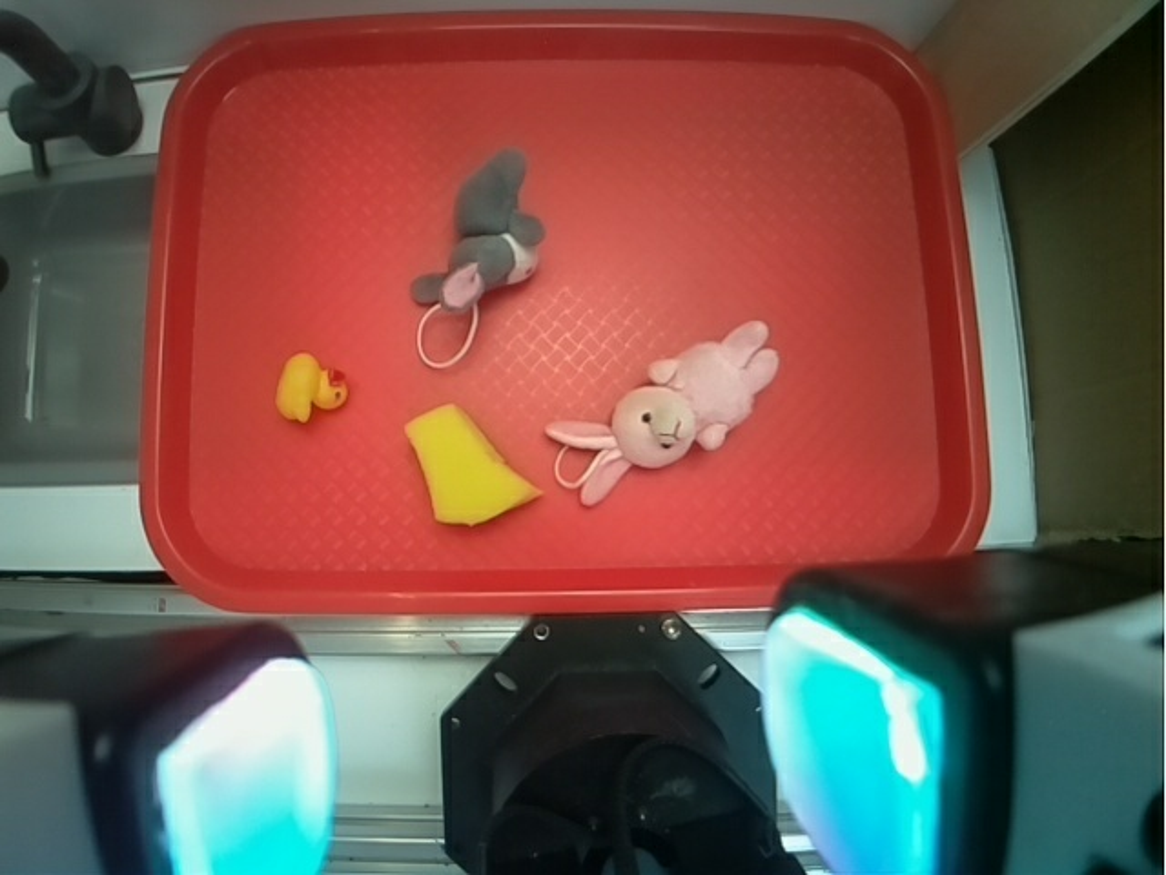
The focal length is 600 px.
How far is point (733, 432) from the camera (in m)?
0.29
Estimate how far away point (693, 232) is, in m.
0.30
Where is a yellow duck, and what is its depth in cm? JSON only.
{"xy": [310, 387], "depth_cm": 26.8}
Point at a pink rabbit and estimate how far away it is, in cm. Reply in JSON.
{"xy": [676, 409], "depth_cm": 25.6}
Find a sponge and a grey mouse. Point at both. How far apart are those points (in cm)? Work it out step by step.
Sponge: pixel (465, 465), depth ~ 26.1 cm
Grey mouse: pixel (485, 239), depth ~ 26.0 cm
Offset across the image ~ 9.9 cm
Depth offset = 26.1 - 26.0 = 0.1 cm
Total distance = sqrt(offset across the image**2 + depth offset**2) = sqrt(9.9**2 + 0.1**2) = 9.9 cm
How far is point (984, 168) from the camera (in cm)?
30.6
